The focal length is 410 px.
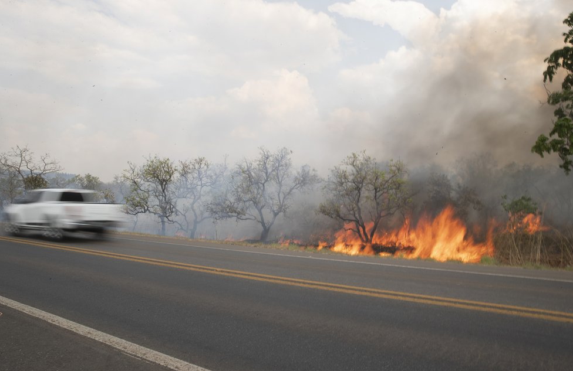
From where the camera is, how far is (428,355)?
12.1 ft

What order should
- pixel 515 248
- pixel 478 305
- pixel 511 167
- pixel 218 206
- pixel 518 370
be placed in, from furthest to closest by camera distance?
pixel 511 167 → pixel 218 206 → pixel 515 248 → pixel 478 305 → pixel 518 370

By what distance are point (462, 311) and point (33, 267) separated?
8.15 meters

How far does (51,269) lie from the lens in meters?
8.15

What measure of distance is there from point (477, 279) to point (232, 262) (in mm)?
5265

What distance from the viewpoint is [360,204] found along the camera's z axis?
4022 cm

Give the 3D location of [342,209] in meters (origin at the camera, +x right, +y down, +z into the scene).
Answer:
(5.55, 2.39, 40.37)

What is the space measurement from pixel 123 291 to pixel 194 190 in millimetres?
42484

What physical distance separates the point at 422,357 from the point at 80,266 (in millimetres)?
7414

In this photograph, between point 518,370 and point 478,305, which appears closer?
point 518,370

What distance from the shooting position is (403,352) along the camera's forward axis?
3751 mm

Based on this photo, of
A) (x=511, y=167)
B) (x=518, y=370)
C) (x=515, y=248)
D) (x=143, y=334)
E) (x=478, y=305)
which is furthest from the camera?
(x=511, y=167)

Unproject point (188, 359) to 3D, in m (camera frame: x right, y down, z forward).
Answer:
(-0.87, 1.54, 3.60)

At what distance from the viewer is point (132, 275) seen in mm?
7658

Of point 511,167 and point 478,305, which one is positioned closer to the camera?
point 478,305

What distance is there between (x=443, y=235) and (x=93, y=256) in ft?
104

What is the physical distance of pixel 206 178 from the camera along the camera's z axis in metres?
48.5

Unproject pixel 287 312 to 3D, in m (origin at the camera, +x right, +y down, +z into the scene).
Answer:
(0.02, 1.60, 5.10)

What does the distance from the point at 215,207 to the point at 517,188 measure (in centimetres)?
3721

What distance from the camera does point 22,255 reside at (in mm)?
10115

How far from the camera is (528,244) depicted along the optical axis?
41.8ft

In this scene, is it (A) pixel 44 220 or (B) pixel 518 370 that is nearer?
(B) pixel 518 370

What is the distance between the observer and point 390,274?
8155mm
